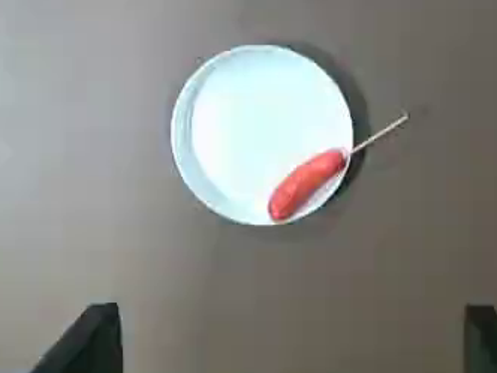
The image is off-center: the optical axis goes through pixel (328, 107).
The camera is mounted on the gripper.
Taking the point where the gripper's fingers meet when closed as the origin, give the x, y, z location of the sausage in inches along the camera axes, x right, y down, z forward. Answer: (0.2, 0.1, 16.4)
